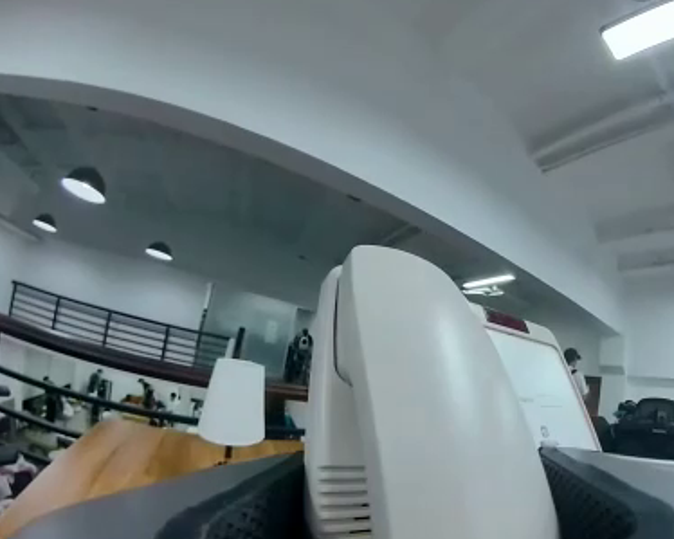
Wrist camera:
Q1. What's the difference between how far the spot at pixel (606, 278) is and how far the spot at pixel (519, 173) is from the camera in m?
A1. 0.44

Q2. is the spot at pixel (245, 150) behind the spot at pixel (568, 166) depth-wise
A2. nope

Q3. What distance is the spot at pixel (498, 128) from the camera at in m?
A3. 2.13

Q4. camera to the spot at pixel (550, 274) distance pls
Report lengths in m.
A4. 2.05

Q5. How far from the camera would you say the spot at pixel (456, 190) is in m?
A5. 1.83

Q6. Please give distance of the spot at pixel (245, 150) from the spot at pixel (550, 274). Report lengths in m.
A6. 2.62

Q7. How long would a straight line from the spot at pixel (456, 190) to the spot at pixel (498, 128) be in m?
A7. 0.98

